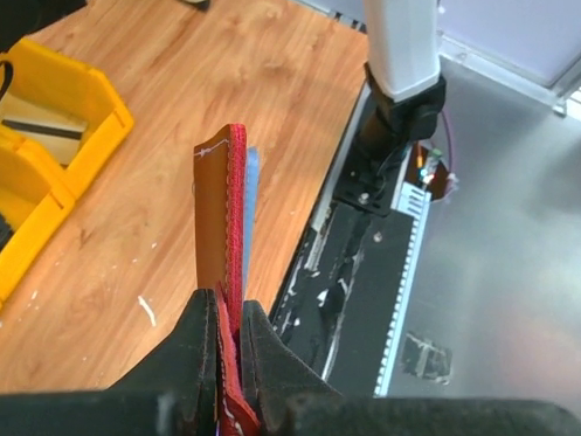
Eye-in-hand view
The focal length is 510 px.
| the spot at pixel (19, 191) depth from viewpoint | 48 centimeters |
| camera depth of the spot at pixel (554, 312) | 63 centimeters |
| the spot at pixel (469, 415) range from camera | 3 centimeters |
